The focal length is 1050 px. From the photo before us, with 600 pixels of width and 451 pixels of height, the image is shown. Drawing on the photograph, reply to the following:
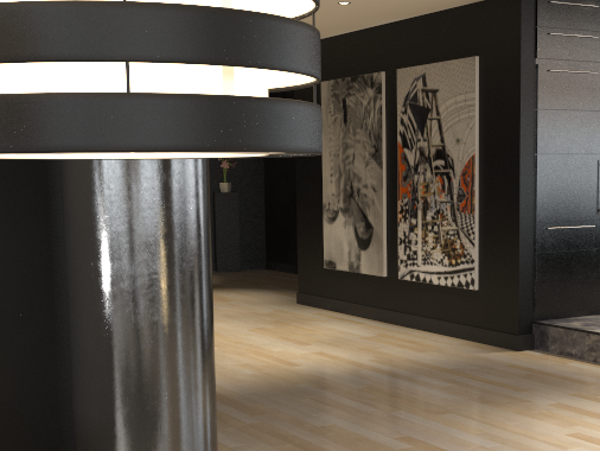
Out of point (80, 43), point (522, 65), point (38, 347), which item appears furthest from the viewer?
point (522, 65)

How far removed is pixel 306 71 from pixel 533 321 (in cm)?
708

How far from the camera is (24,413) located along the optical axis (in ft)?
13.8

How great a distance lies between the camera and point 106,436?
12.7 ft

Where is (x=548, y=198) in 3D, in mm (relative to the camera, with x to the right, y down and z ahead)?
(1941, -210, 8112)

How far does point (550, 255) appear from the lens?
8.14 metres

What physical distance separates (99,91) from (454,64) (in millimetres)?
7634

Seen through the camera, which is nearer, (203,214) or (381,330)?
(203,214)

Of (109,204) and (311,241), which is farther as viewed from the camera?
(311,241)

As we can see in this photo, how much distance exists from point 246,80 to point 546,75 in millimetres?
7043

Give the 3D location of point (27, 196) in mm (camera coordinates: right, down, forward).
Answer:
(-1061, -108, 4211)

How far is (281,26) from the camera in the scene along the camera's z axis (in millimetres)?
1287

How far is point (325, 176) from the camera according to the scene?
35.0 ft

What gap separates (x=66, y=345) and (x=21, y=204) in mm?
609

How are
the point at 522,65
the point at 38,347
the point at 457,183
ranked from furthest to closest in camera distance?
the point at 457,183 > the point at 522,65 > the point at 38,347

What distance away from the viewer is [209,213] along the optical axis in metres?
4.07

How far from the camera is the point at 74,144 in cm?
118

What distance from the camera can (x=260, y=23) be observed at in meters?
1.26

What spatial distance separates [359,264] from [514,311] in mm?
2311

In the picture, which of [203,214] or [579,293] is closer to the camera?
[203,214]

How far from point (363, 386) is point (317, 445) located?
1.53 m

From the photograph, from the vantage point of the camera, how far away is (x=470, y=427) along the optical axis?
563 centimetres

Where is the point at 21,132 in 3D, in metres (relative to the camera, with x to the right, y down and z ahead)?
(-0.30, -0.10, 1.19)
